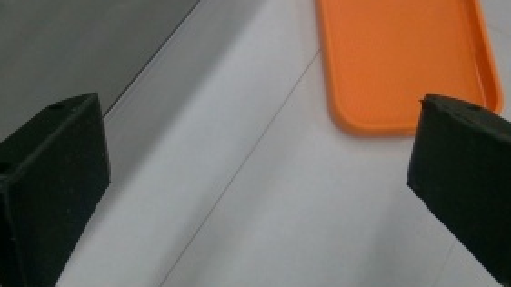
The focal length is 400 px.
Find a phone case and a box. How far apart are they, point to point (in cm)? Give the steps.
Phone case: pixel (397, 24), depth ≈ 19.0 cm
Box: pixel (30, 33), depth ≈ 18.8 cm
Gap across the image ≈ 17.7 cm
Depth gap = 19.0 - 18.8 = 0.2 cm
Straight-line distance = sqrt(gap across the image^2 + depth gap^2) = sqrt(17.7^2 + 0.2^2) = 17.7 cm
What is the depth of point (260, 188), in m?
0.169
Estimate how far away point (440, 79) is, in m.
0.182
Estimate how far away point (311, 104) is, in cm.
18.0
